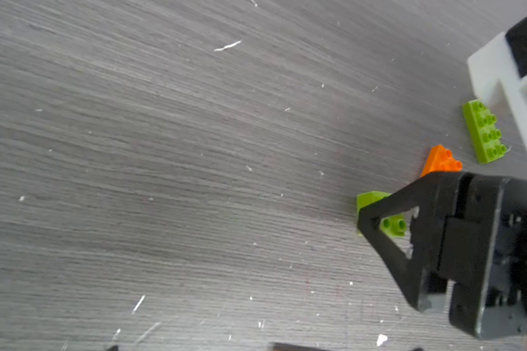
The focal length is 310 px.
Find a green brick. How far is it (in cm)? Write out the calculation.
Location: (485, 135)
Endpoints: (472, 101), (494, 160)
Apparent size = √((494 − 472)² + (160 − 101)²) = 63 px
True size ≈ 6.3 cm
Depth = focal length × true size ÷ apparent size = 310 × 6.3 ÷ 63 = 31.0 cm
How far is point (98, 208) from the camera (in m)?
0.176
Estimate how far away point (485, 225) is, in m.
0.126
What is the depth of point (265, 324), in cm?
20.7
